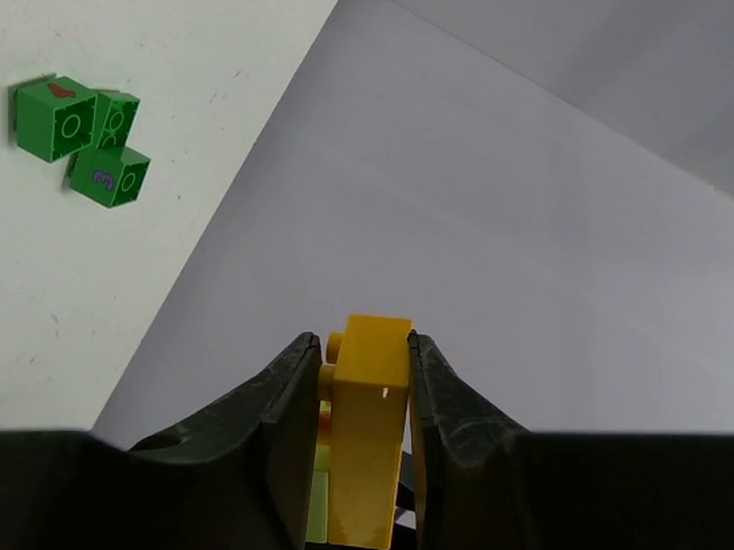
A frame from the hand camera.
How wide is the yellow lego @ column 364, row 387, so I know how far to open the claw? (in m)
Answer:
0.018
For this image, determine the depth of the yellow lego @ column 364, row 387. (in m)
Answer:
0.129
